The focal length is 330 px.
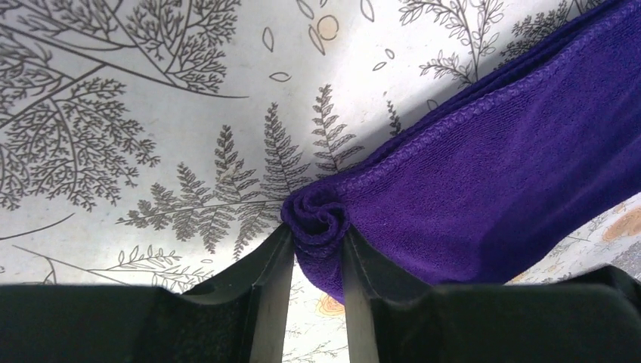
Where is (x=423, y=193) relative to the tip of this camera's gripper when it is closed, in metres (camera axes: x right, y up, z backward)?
(0.051, 0.015, -0.006)

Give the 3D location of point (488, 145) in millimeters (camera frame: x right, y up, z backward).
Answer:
(78, 18, -151)

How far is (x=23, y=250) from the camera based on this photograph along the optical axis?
11.2 cm

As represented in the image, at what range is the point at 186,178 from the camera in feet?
0.384

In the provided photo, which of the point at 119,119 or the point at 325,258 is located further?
the point at 325,258

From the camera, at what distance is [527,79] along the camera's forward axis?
0.134m

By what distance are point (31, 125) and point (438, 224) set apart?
171mm

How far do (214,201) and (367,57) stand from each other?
7.9 centimetres

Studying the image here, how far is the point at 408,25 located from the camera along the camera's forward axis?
0.366ft

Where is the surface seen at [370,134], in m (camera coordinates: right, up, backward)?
(0.020, 0.021, -0.134)

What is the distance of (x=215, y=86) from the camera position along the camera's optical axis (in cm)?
10.2

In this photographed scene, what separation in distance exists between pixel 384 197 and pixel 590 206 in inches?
6.53

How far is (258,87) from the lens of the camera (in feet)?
0.349

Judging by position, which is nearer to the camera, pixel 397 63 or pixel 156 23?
pixel 156 23

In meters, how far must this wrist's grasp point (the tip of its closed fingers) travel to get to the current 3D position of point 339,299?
0.046

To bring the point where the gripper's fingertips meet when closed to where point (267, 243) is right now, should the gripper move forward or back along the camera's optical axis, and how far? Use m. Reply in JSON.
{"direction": "back", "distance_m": 0.037}

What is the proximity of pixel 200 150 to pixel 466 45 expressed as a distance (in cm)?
10.7

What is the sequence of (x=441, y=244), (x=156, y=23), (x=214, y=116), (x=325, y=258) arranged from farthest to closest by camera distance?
(x=441, y=244), (x=325, y=258), (x=214, y=116), (x=156, y=23)

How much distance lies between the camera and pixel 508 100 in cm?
13.7

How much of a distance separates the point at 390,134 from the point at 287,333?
145 mm

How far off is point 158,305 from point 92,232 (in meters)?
0.107

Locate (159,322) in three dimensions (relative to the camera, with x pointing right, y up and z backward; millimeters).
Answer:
(-17, -14, -34)

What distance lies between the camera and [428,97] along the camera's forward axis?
134 millimetres

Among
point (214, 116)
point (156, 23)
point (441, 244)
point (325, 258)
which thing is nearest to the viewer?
point (156, 23)

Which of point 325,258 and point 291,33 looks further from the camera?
point 325,258

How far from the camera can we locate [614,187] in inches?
8.41

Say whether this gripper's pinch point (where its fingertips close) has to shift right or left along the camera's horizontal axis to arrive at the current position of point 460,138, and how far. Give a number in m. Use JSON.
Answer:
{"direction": "right", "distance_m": 0.064}
